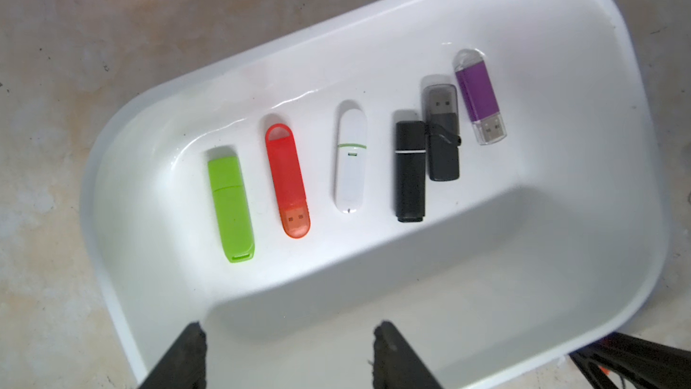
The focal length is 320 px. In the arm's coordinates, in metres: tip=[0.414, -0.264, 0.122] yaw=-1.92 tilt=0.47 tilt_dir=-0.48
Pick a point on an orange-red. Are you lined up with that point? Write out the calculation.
Orange-red: at (287, 179)
Going straight down, the gripper lands at: (291, 242)
Error right in the picture ≈ -0.003 m
Error up in the picture ≈ 0.037 m
Picture right, in the arm's axes = (cos(yaw), sin(yaw)) = (cos(-1.92), sin(-1.92)) = (-0.342, -0.940)
Picture up, in the arm's axes = (-sin(yaw), cos(yaw)) = (0.940, -0.342)
Move = error right * picture right + error up * picture up = -0.003 * (-0.342, -0.940) + 0.037 * (0.940, -0.342) = (0.036, -0.010) m
Target = tip + move = (0.414, -0.264) + (0.036, -0.010) = (0.450, -0.274) m
Distance to move = sqrt(0.036^2 + (-0.010)^2) = 0.037 m
Lined up (within 0.02 m)? 0.037 >= 0.02, so no
